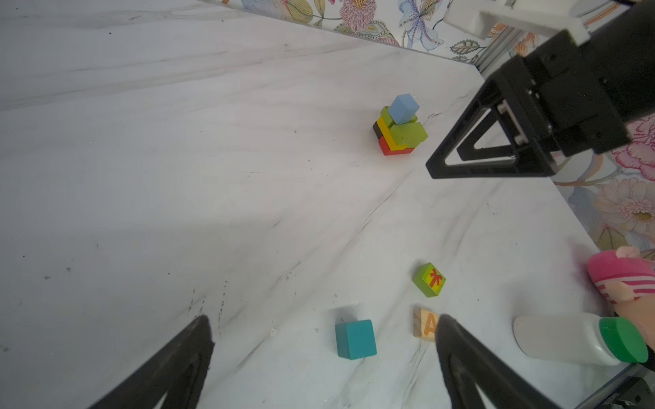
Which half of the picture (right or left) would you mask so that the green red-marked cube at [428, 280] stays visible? Left.
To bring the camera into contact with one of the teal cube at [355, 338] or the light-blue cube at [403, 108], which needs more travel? The light-blue cube.
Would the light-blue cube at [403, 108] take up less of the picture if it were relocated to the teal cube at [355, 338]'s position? No.
